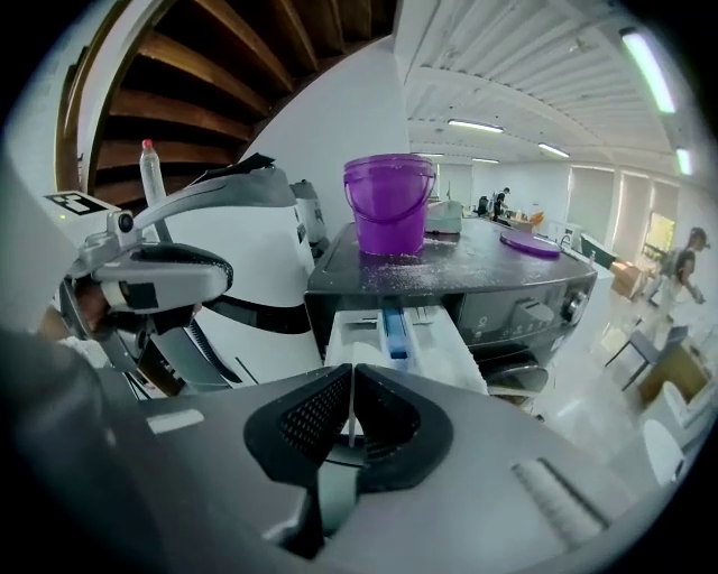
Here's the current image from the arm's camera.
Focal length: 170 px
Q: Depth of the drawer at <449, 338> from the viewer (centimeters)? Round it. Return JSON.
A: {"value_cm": 19}
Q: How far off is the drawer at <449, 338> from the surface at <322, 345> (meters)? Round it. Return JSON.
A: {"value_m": 0.18}
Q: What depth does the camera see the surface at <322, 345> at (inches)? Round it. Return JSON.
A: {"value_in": 10}
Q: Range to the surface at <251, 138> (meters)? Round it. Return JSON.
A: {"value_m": 1.06}
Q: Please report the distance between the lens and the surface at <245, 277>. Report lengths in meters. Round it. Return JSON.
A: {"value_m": 0.36}
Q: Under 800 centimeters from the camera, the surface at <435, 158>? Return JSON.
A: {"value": true}
